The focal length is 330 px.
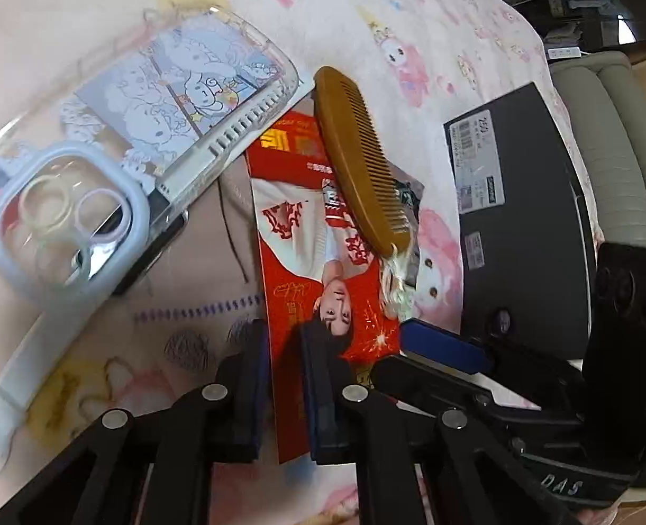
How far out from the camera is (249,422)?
0.073m

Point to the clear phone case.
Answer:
(124, 156)

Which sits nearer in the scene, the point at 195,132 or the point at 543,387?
the point at 195,132

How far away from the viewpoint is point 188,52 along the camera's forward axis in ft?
0.358

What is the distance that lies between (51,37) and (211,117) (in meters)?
0.086

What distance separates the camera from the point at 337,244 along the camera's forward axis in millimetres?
152

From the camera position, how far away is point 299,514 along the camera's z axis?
126mm

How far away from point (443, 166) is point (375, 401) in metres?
0.229

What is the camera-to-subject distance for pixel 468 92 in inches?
13.55

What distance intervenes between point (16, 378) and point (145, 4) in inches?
6.73

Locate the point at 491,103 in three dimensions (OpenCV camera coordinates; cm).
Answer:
(16.6, -14.6, 25.4)

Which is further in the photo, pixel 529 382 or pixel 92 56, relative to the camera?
pixel 529 382

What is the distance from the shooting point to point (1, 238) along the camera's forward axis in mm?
66

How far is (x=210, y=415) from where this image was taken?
0.235ft

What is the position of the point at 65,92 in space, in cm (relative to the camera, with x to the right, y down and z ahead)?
(-9.1, -6.2, 7.8)

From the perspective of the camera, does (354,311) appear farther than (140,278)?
Yes

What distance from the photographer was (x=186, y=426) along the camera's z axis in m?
0.065

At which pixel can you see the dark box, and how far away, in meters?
(520, 220), 0.224 meters

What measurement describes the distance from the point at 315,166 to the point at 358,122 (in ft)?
0.161
